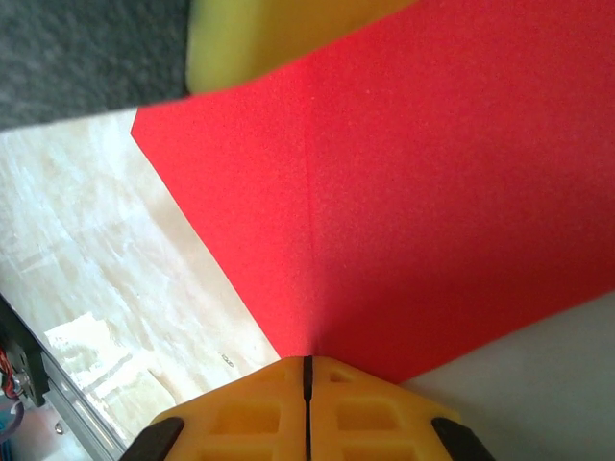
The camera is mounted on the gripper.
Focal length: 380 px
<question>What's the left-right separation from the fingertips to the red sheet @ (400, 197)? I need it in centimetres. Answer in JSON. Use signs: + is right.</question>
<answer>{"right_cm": 1.6}</answer>
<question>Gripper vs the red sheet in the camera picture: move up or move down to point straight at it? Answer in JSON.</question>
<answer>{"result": "up"}</answer>
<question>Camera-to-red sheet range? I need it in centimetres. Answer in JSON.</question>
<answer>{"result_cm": 6.7}</answer>
